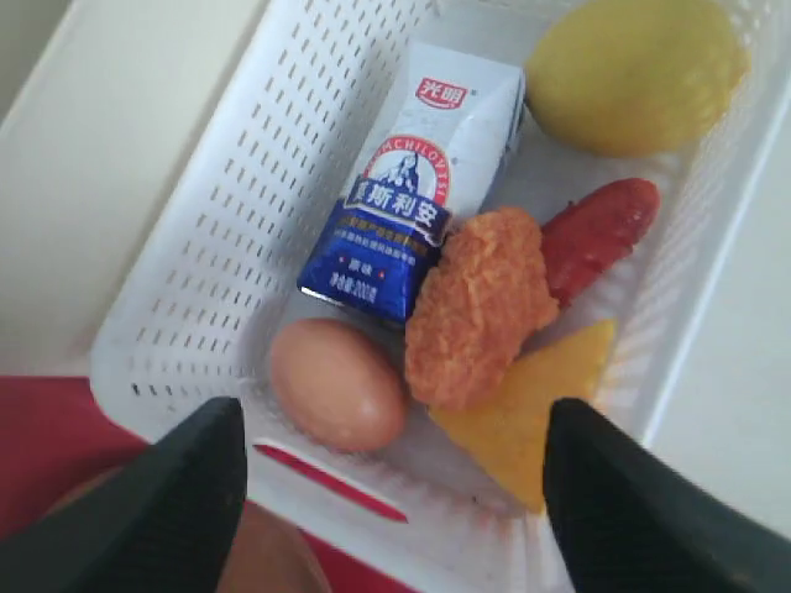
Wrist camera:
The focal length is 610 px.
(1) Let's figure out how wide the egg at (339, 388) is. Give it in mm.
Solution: 40 mm.
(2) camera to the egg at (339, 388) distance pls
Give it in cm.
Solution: 20.9 cm.
